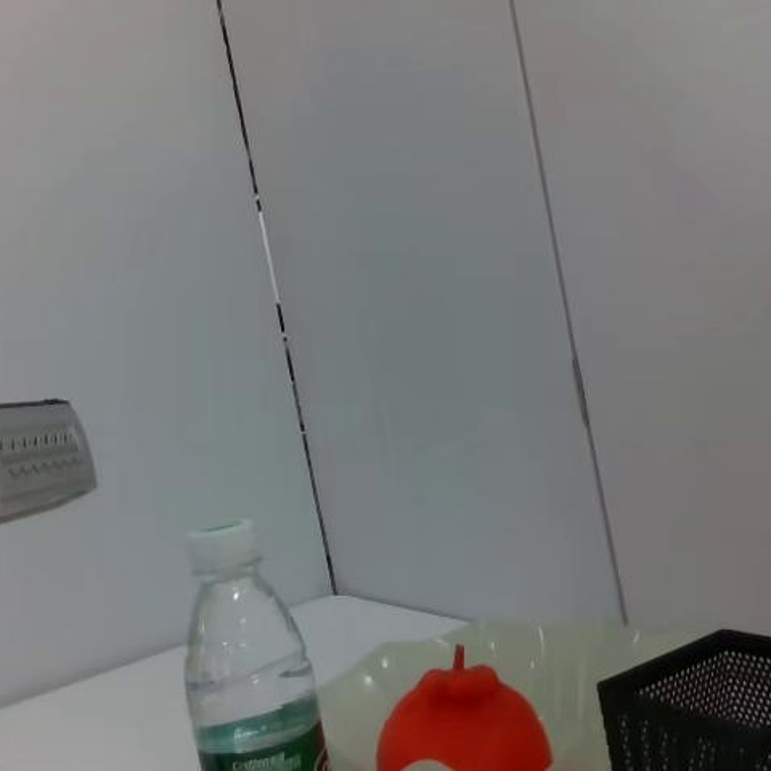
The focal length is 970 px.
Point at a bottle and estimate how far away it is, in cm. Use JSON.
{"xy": [254, 659], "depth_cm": 43.7}
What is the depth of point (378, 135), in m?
0.83
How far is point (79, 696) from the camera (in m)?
0.84
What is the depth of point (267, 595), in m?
0.45
